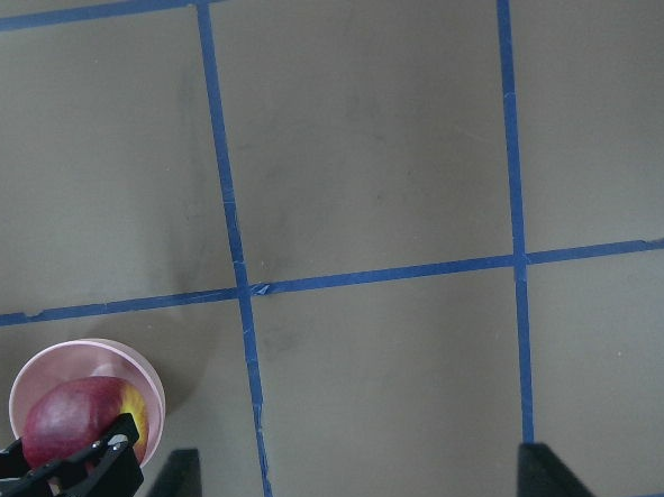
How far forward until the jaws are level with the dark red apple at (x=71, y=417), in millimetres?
~191 mm
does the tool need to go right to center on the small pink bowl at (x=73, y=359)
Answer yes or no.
no
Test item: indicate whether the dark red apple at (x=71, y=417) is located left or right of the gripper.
left
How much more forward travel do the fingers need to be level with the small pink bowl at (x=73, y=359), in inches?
~10.2 in
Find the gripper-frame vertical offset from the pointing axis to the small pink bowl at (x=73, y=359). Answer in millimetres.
down: 42 mm
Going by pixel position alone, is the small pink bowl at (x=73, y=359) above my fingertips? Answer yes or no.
yes
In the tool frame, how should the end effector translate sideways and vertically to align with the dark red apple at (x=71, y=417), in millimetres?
left: 183 mm, down: 64 mm
